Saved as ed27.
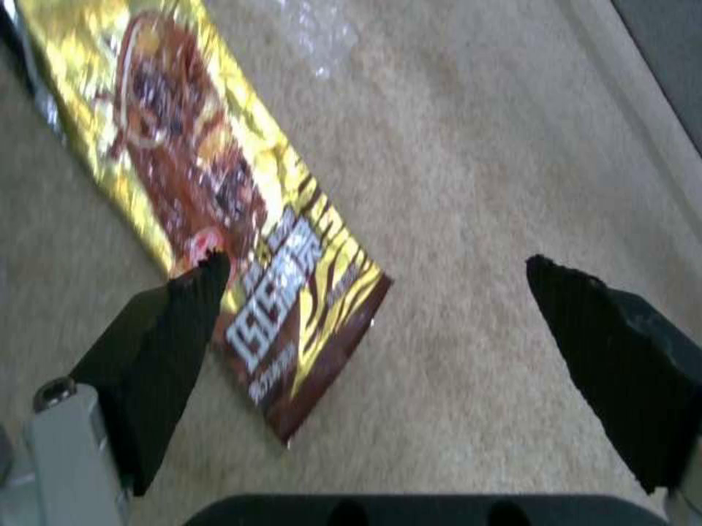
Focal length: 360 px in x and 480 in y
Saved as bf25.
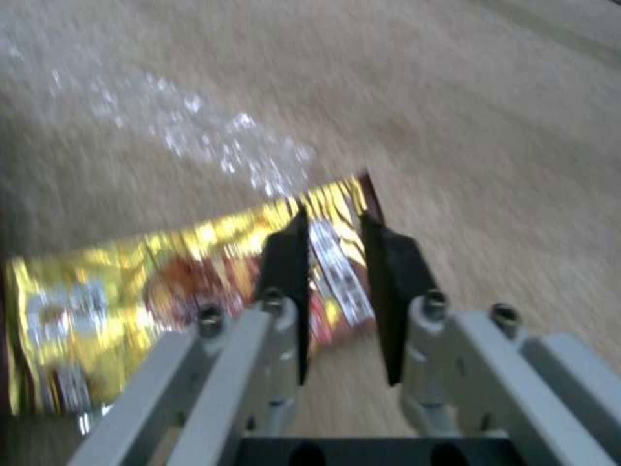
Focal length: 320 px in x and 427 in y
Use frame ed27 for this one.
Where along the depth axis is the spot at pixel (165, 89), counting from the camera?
6.0 inches
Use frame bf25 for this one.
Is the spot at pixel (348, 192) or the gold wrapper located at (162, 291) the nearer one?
the gold wrapper located at (162, 291)
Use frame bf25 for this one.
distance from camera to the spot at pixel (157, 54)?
10.3 inches
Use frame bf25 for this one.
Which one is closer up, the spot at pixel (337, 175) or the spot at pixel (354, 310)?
the spot at pixel (354, 310)
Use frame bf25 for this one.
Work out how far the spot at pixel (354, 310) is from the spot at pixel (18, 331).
7.0 inches
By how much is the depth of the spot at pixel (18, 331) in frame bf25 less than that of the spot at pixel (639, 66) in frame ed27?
14.3 inches
